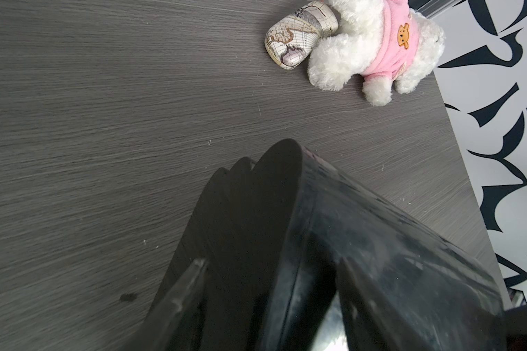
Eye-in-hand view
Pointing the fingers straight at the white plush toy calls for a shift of 196 millimetres right and 51 millimetres up.
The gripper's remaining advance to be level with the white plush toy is 346 millimetres.
